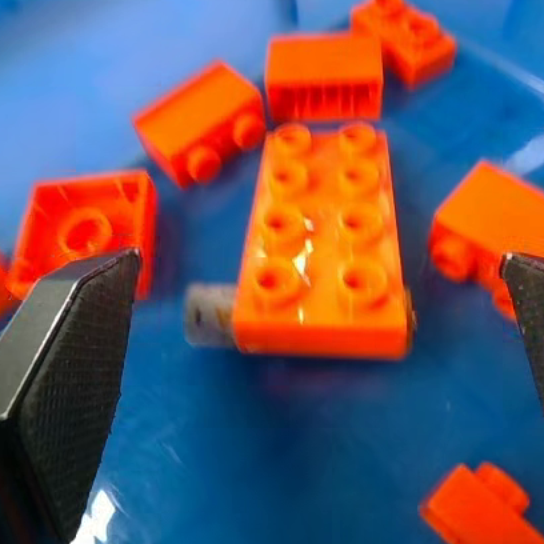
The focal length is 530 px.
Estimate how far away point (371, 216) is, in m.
0.113
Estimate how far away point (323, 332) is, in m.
0.102
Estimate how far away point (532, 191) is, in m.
0.114
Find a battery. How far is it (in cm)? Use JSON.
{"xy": [207, 316], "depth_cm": 11.6}
